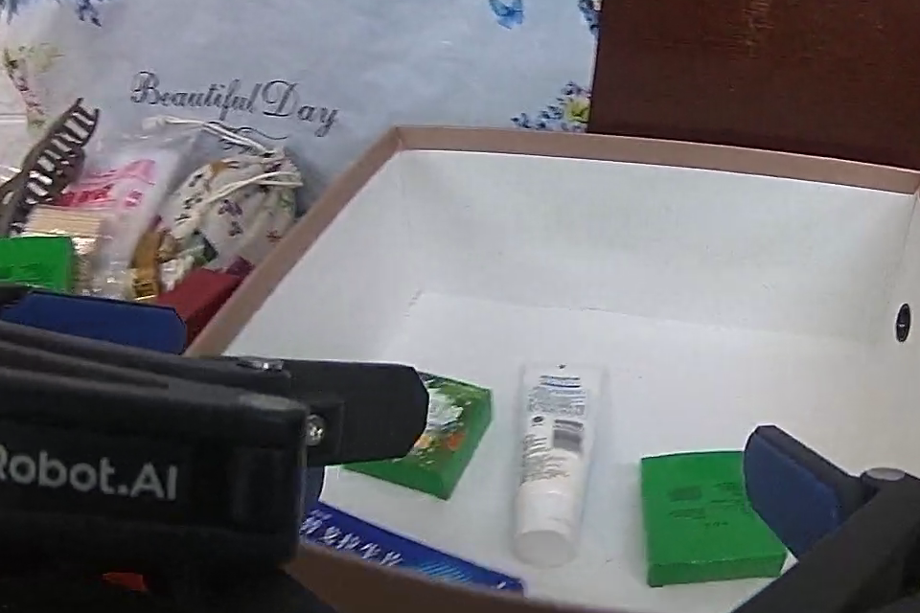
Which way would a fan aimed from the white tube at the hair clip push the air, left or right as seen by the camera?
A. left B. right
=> A
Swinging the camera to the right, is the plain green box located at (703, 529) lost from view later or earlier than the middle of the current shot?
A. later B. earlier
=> A
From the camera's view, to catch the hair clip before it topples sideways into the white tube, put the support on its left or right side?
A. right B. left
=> A
